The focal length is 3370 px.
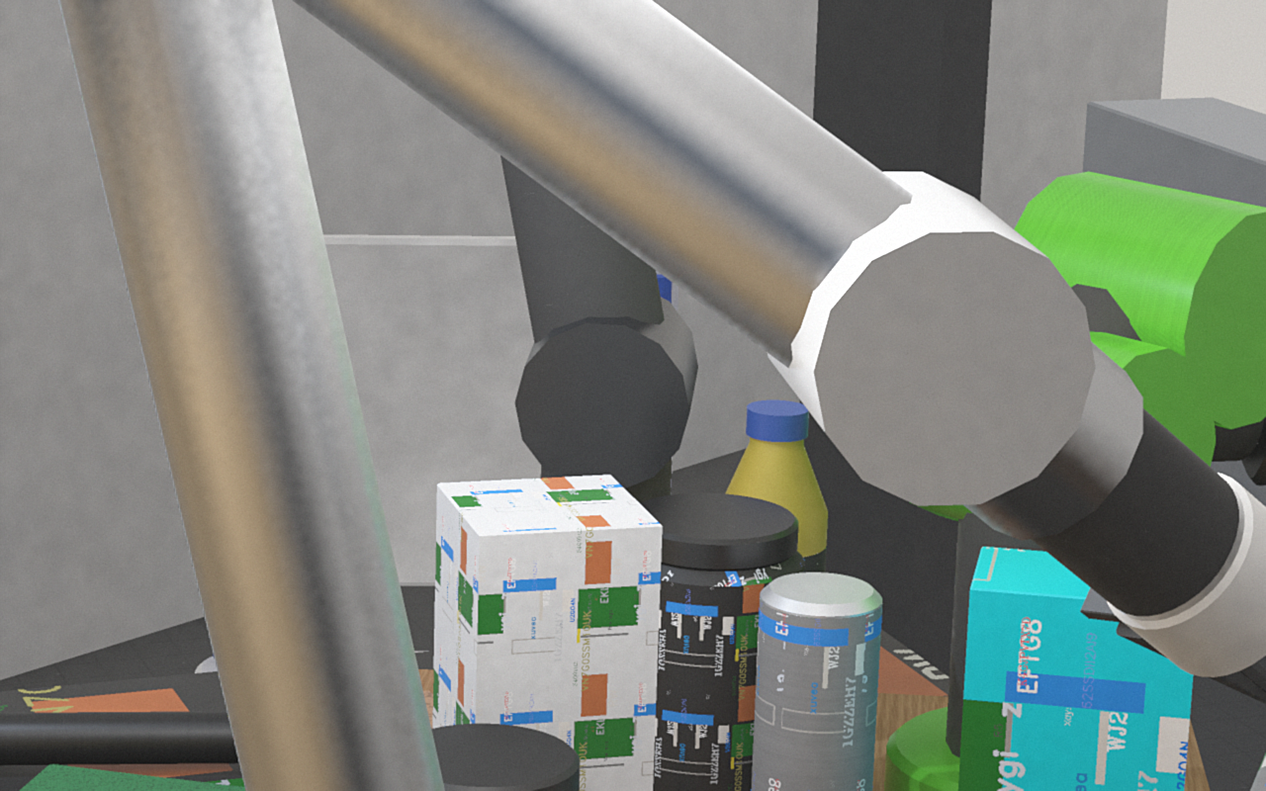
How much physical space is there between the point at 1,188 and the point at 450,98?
3.297 metres

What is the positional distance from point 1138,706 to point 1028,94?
4.724m

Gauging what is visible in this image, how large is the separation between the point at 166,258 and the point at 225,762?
62.2 cm

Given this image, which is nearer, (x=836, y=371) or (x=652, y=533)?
(x=836, y=371)

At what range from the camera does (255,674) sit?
1.053 m

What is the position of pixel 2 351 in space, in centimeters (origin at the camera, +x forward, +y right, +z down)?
(424.6, -79.5, -5.6)

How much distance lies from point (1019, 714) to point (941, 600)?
2216 millimetres

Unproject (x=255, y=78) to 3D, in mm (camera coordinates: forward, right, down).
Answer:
(1008, -113, -95)

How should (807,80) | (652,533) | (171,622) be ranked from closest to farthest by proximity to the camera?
(652,533)
(171,622)
(807,80)

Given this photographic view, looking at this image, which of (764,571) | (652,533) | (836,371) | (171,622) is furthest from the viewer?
(171,622)

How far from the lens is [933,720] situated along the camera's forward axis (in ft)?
5.216

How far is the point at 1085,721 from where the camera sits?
1398 mm

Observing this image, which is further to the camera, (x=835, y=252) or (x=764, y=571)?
(x=764, y=571)

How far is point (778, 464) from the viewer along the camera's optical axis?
1611 millimetres

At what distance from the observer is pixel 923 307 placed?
3.127 ft

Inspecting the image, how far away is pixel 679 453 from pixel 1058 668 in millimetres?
4021

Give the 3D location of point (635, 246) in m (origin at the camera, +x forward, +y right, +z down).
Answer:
(0.993, 0.001, -0.044)

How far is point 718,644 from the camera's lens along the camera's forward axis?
4.882 feet

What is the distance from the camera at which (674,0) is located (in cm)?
518.7

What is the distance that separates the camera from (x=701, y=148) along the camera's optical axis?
3.181ft

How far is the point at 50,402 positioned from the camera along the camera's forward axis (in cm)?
432.6

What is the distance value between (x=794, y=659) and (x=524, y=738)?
0.195 meters
